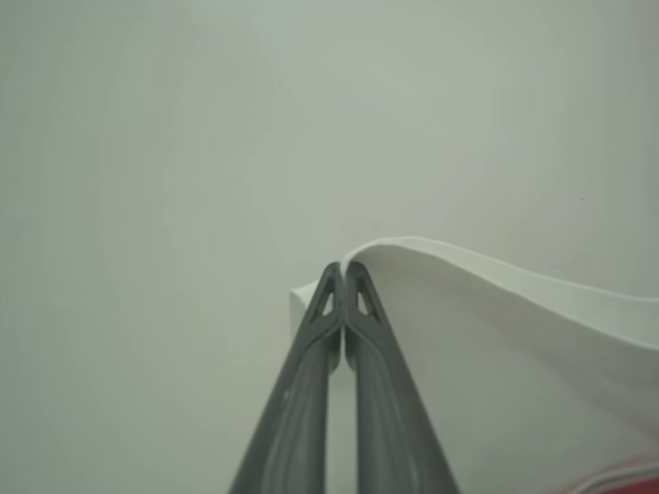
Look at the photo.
The point at [94, 280] is how far from the camera in cm? Format: JSON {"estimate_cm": 38.5}
What's the distance to the point at [161, 317] from the camera position in cm? Format: JSON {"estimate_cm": 39.4}
how far apart the point at [106, 252] and the point at [207, 331]
Give it in cm. Format: JSON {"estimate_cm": 14.9}
Any idea how far the point at [161, 317] is from the point at [110, 357] in cm? Format: JSON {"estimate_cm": 6.6}
Depth reading at the point at [150, 279] in cm? Format: JSON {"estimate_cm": 39.9}
